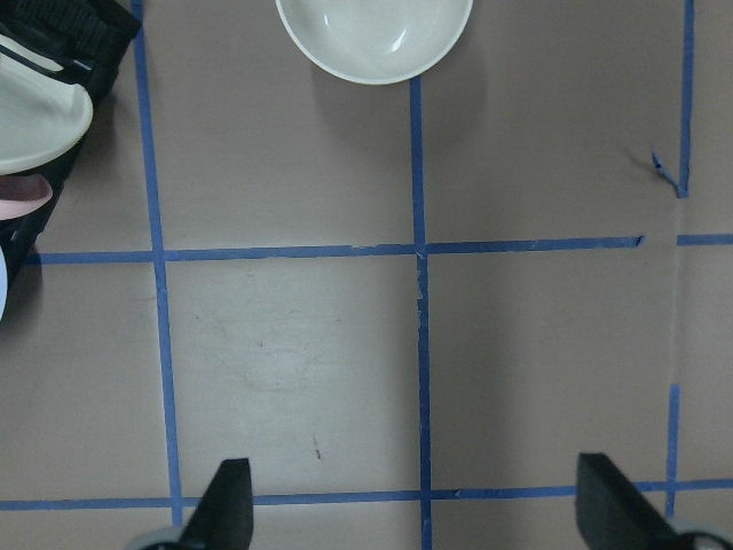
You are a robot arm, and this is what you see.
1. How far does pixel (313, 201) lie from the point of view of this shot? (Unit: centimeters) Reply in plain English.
Approximately 47.9 cm.
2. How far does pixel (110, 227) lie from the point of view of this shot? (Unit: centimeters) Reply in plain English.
Approximately 47.8 cm.
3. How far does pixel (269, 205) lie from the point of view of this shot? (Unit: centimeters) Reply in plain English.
Approximately 47.9 cm.
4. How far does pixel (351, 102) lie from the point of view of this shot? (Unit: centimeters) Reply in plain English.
Approximately 46.9 cm.
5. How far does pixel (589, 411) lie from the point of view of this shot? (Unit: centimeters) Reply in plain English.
Approximately 50.8 cm.
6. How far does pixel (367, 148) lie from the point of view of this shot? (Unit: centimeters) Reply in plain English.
Approximately 47.5 cm.
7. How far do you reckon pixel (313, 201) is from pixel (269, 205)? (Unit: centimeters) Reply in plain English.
Looks like 3.9 cm.
